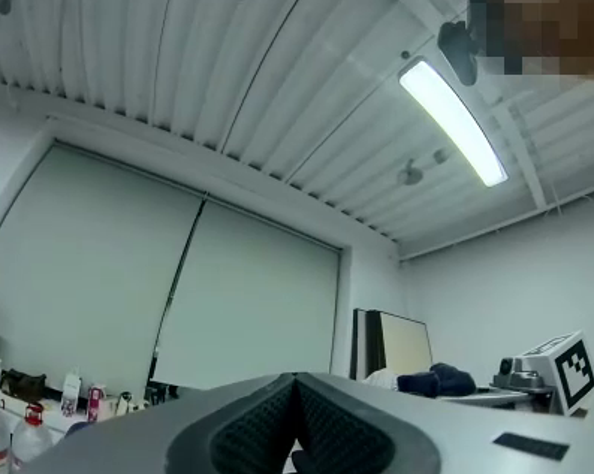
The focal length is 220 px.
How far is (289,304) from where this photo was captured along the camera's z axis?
228.0 cm

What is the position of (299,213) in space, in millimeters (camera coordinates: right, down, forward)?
(33, -263, 2466)

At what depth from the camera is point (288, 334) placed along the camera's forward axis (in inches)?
84.38

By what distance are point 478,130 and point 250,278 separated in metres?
2.164

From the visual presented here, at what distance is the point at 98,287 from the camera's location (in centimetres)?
147.6

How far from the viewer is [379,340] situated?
82.02 inches

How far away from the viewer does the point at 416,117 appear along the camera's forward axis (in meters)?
1.549

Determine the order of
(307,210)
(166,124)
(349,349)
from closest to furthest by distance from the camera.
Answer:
(166,124) < (349,349) < (307,210)

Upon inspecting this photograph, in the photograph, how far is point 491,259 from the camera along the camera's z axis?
7.067ft

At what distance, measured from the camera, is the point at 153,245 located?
184.5 centimetres

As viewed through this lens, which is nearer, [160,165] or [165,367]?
[165,367]

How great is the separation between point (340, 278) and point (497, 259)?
1.887 meters

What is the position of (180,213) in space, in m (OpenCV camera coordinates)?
(-1.138, -0.254, 2.076)

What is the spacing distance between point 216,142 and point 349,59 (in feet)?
4.530

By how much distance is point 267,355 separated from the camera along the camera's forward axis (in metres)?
1.959

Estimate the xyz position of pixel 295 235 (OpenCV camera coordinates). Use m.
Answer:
(-0.018, -0.019, 2.647)

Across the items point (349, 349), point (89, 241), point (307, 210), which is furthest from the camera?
point (307, 210)

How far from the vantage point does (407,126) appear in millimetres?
1640

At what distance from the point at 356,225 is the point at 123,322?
271.9cm

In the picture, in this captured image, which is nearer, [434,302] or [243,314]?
[243,314]

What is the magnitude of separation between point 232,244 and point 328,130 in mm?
1380

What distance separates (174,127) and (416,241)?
10.612 ft

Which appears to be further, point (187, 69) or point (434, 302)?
point (434, 302)
